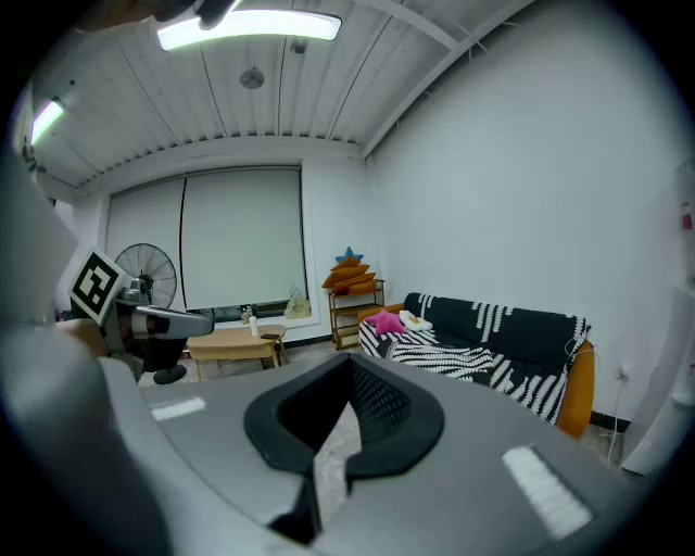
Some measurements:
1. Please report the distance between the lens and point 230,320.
177.4 cm from the camera.
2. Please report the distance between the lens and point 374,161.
224.9 cm from the camera.
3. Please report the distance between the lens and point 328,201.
210.0 cm from the camera.
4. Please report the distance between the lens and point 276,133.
169.4 cm from the camera.
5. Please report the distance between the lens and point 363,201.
226.4 cm from the camera.
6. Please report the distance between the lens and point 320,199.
206.7 cm from the camera.
